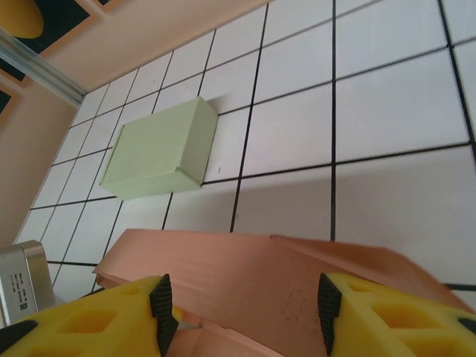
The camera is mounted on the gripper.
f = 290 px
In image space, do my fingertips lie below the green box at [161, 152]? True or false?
true
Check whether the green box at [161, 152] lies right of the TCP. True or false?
false
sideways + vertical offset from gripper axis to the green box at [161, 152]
3.7 inches left and 2.0 inches down
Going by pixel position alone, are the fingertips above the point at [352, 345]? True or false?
true
